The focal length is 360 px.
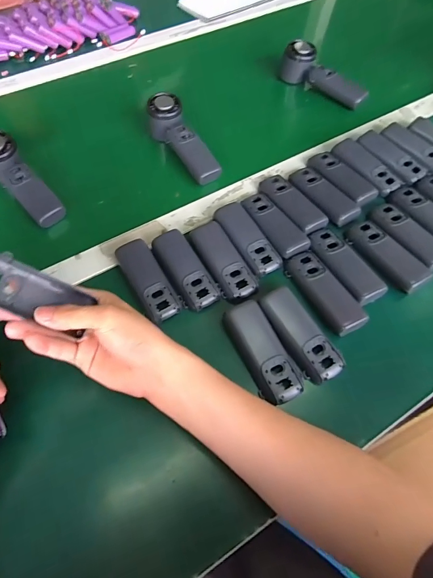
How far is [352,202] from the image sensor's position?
0.50 metres

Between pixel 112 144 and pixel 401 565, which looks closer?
pixel 401 565

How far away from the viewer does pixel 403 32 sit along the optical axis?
1198mm

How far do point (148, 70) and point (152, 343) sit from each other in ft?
2.65

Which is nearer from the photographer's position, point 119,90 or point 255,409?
point 255,409

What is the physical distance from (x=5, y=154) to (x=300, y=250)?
0.42 metres

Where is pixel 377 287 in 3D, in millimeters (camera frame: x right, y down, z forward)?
(179, -7, 444)

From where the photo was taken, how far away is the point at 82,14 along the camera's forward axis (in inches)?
24.68

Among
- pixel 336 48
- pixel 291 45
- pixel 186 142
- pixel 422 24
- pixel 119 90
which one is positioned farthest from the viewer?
pixel 336 48

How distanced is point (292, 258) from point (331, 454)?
0.22m

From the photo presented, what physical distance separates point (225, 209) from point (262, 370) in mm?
208

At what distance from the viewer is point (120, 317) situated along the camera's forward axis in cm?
30.9

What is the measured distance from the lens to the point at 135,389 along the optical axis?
0.33 meters

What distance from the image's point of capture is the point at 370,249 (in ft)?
1.55

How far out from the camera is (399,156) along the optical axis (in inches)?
21.67

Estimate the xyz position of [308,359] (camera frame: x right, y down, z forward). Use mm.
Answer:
(91, 68, 402)

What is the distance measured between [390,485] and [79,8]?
859mm

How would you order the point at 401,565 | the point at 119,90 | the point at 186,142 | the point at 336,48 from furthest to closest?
1. the point at 336,48
2. the point at 119,90
3. the point at 186,142
4. the point at 401,565

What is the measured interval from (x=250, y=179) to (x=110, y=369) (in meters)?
0.34

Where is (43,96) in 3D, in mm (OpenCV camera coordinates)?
(-414, -463, 779)

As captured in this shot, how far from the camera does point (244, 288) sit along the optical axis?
433 mm

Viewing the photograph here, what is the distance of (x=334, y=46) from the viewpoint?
1319mm

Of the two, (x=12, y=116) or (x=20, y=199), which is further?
(x=12, y=116)
